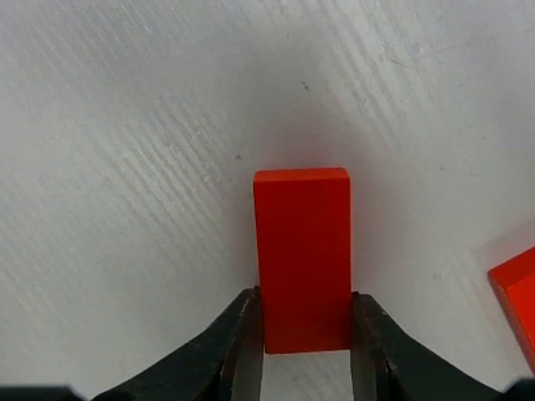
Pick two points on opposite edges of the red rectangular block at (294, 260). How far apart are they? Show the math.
Real size ≈ 2.4 cm
Edge pixels: (259, 263), (350, 257)
Size in pixels = √((350 - 259)² + (263 - 257)²) = 91 px
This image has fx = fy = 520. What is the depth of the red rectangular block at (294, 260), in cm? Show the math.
Distance = focal length × real size / size in pixels = 520 × 2.4 / 91 = 13.7 cm
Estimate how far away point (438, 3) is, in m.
0.131
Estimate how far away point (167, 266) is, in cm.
15.1
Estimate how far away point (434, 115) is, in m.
0.140
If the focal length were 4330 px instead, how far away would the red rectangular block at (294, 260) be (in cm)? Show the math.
Distance = focal length × real size / size in pixels = 4330 × 2.4 / 91 = 114.2 cm
